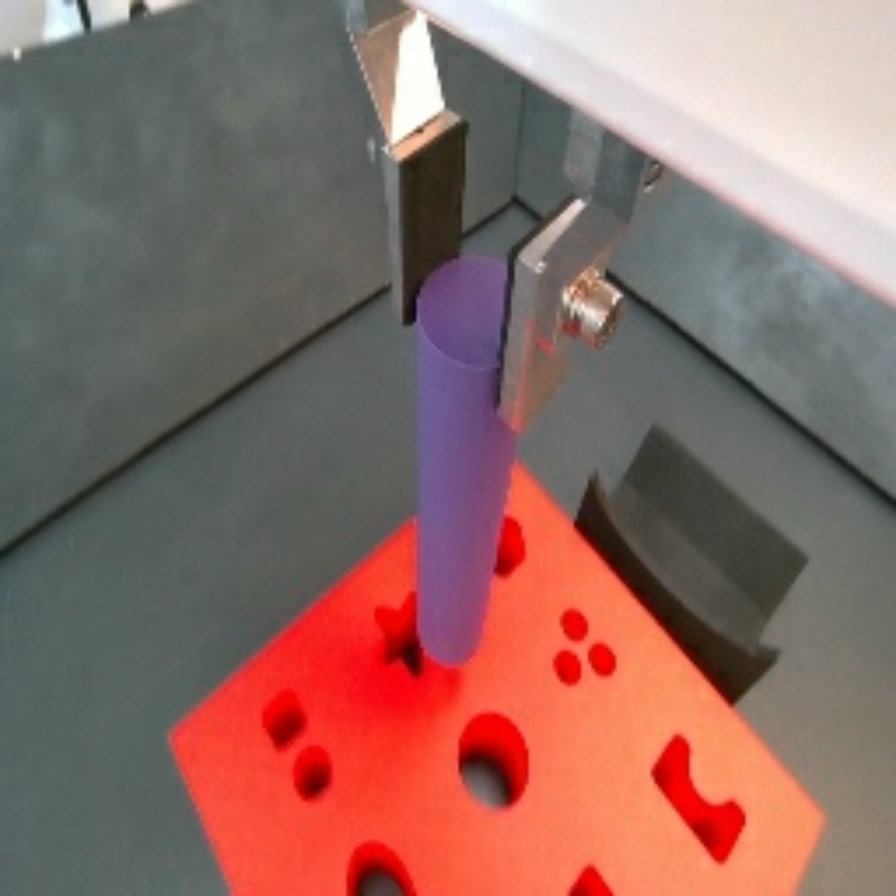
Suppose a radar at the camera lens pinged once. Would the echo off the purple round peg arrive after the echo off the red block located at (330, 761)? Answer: no
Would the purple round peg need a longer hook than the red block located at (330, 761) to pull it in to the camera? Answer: no
